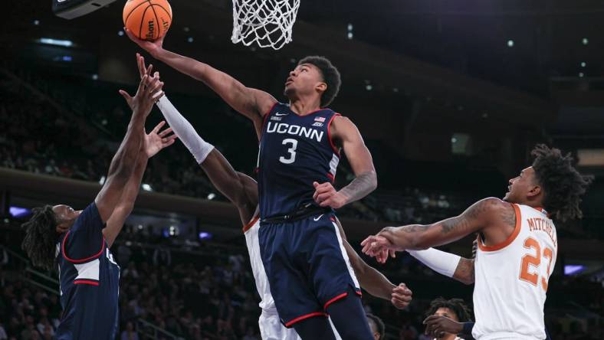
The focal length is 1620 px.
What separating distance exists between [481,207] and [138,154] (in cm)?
364

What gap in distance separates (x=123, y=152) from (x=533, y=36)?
4829 centimetres

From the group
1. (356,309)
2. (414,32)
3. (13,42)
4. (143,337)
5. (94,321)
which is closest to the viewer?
(356,309)

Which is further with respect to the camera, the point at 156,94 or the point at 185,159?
the point at 185,159

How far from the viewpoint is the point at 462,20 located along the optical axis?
56812 mm

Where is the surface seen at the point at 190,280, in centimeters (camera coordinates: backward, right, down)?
(-3541, -244, 242)

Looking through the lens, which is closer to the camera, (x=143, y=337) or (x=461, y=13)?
(x=143, y=337)

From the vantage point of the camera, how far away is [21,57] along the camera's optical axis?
173 feet

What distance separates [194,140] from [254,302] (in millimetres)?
25540

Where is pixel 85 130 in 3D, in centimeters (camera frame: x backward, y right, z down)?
(-4934, -660, -120)

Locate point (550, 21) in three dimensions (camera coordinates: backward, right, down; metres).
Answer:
(-55.81, 8.58, -5.14)

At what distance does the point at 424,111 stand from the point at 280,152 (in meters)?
49.8

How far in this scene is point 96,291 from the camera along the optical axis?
34.1 ft

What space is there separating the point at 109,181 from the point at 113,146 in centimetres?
3838

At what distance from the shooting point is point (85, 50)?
5337cm

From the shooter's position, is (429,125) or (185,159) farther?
(429,125)

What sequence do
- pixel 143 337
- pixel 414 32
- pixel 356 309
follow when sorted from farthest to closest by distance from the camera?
pixel 414 32, pixel 143 337, pixel 356 309

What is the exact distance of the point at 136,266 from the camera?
116ft

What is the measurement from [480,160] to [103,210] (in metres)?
53.4

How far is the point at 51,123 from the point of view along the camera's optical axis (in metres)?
46.1

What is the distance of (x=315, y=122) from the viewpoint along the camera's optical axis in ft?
29.1

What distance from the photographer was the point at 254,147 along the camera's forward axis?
56344mm

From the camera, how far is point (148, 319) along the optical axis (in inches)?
1183
